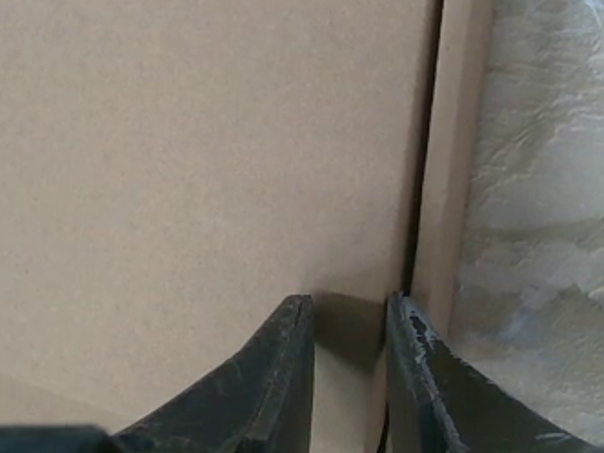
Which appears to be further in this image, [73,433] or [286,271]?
[286,271]

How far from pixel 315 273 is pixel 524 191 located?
0.054m

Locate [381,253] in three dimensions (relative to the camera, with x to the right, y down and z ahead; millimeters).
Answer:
(16, 5, 143)

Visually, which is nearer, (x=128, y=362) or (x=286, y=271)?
(x=286, y=271)

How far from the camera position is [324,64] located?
140 mm

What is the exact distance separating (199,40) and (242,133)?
0.85 inches

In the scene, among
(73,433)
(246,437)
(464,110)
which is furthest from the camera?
(464,110)

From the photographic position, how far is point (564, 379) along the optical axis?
6.80 inches

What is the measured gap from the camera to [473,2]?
0.441ft

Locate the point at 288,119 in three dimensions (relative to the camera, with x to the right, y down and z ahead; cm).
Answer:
(-0.3, -2.2, 14.6)

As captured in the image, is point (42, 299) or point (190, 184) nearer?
point (190, 184)

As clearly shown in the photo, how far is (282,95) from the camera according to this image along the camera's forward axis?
14.6 centimetres

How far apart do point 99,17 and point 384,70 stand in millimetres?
68

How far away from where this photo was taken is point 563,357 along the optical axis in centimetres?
17.1

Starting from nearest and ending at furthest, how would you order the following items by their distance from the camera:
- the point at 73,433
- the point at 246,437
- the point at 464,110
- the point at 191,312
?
the point at 73,433, the point at 246,437, the point at 464,110, the point at 191,312

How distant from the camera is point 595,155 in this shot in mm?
154

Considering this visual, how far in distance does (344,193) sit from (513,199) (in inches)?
1.86

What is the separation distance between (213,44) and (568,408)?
0.121 m

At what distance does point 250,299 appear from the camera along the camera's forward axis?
0.520 ft

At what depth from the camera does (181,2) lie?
0.152 metres

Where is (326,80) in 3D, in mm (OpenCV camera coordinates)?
(5, -29, 141)

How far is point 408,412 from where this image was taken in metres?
0.084

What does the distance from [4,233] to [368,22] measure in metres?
0.110
